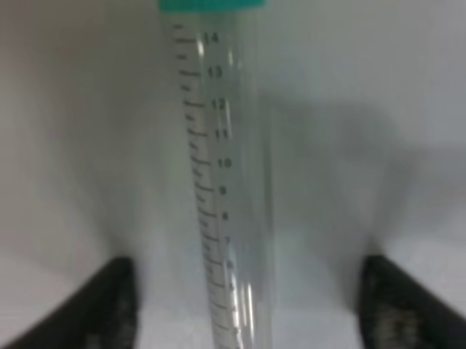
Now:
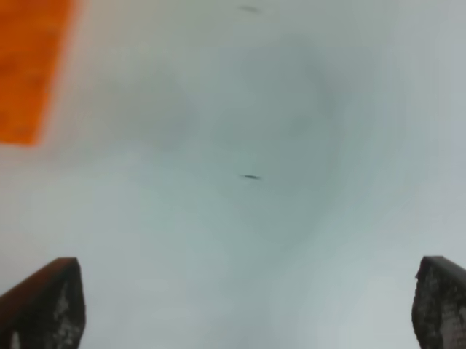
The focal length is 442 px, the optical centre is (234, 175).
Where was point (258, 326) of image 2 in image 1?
out of view
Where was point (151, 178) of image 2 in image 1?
out of view
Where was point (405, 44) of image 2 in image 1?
out of view
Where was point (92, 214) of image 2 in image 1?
out of view
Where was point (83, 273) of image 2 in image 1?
out of view
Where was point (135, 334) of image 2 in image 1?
out of view
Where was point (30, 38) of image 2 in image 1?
out of view
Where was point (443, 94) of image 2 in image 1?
out of view
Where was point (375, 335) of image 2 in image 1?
out of view
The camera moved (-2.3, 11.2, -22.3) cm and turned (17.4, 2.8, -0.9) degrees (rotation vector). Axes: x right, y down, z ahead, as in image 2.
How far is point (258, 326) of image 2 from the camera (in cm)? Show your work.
Same point in image 1: out of view, so can't triangulate
Estimated depth ≈ 34.6 cm
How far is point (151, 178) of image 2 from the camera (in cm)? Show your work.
Same point in image 1: out of view, so can't triangulate
Estimated depth ≈ 33.8 cm
